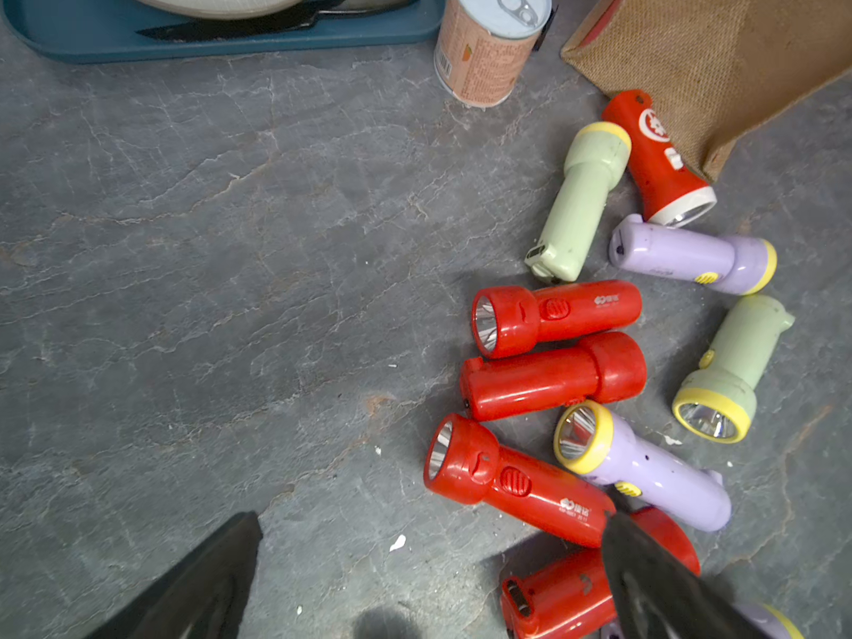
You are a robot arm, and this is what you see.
Operator: For the log: distance between the red flashlight @ x=517, y=316 and the blue tray @ x=80, y=32?
Robot: ~13.5 inches
Operator: How far does the lilac flashlight @ x=730, y=262 sit from the pale green flashlight @ x=716, y=400?
Robot: ~4.2 inches
Operator: How long is the lilac flashlight @ x=730, y=262 in reality?
Robot: ~4.9 inches
